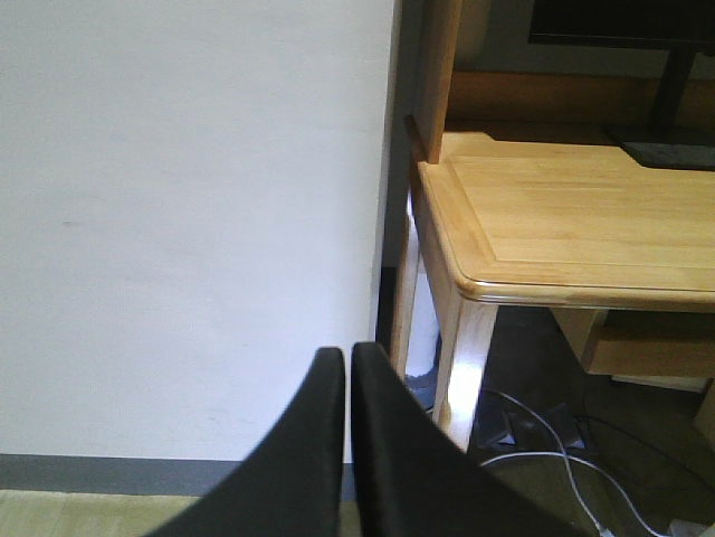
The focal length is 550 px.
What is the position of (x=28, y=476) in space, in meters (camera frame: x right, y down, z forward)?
(-0.595, 0.431, 1.047)

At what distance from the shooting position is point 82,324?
0.90 metres

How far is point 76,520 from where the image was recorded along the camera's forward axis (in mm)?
1007

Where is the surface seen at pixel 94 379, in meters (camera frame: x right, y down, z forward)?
(-0.430, 0.229, 0.956)

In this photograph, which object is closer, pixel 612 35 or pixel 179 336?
pixel 612 35

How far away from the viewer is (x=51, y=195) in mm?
787

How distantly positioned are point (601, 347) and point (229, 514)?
574 mm

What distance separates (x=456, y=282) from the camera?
53.1 cm

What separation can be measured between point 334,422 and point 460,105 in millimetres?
915

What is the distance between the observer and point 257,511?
0.06m

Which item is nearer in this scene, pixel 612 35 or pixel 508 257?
pixel 508 257

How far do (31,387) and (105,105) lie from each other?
0.54 metres

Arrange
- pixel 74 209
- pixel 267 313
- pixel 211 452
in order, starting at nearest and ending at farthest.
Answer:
pixel 74 209 → pixel 267 313 → pixel 211 452

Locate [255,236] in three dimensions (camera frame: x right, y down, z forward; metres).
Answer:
(-0.134, -0.014, 0.819)

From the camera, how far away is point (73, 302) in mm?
878

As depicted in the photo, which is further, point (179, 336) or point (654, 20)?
point (179, 336)

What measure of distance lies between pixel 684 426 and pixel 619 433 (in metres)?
0.17

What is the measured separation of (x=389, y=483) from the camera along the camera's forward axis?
0.228 feet

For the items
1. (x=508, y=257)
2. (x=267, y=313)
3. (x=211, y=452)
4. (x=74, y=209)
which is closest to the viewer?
(x=508, y=257)

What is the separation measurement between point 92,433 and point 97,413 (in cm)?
5.4

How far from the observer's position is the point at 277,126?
737mm

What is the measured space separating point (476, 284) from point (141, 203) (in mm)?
506

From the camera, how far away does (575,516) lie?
1127mm
